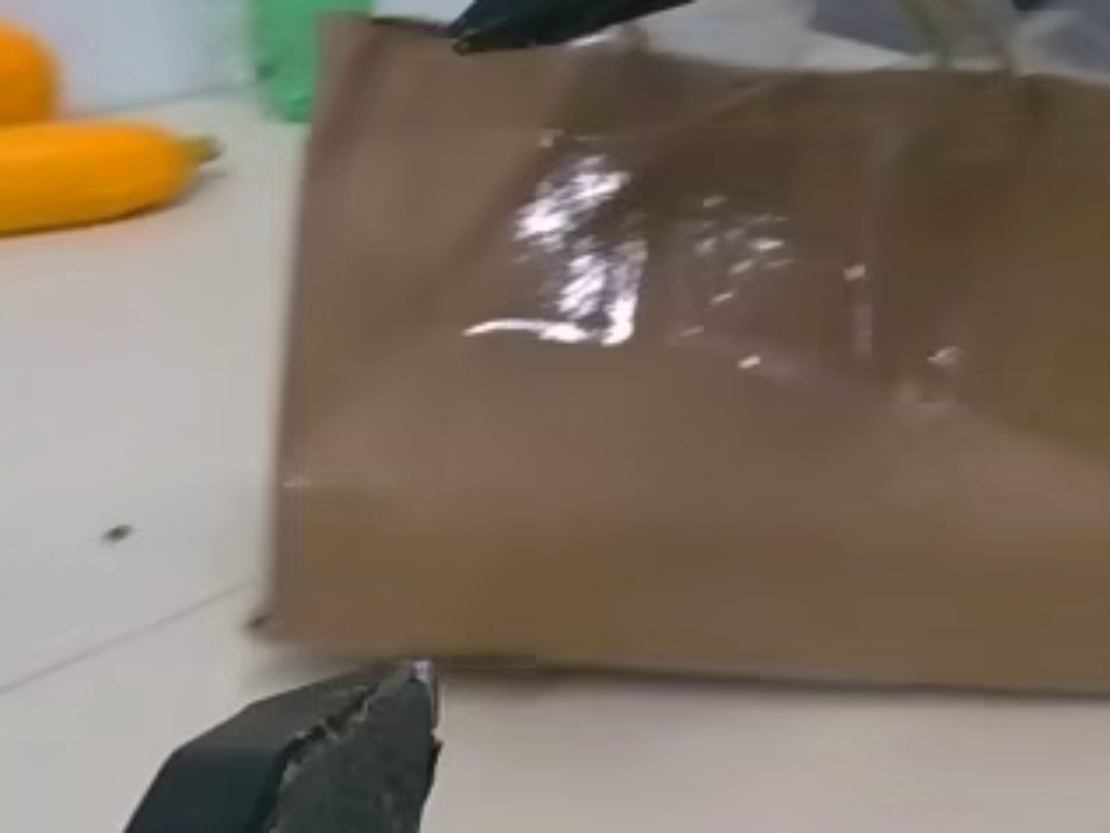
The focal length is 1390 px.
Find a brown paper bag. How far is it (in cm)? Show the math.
Position in the image: (894, 376)
Edge pixels: (784, 678), (831, 75)
Span in the image = √((831 - 784)² + (678 - 75)²) = 605 px
True span ≈ 11.9 cm
Distance = focal length · true span / span in the image = 1390 · 11.9 / 605 = 27.3 cm
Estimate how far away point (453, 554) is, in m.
0.268
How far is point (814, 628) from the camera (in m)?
0.282
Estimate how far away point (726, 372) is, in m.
0.267
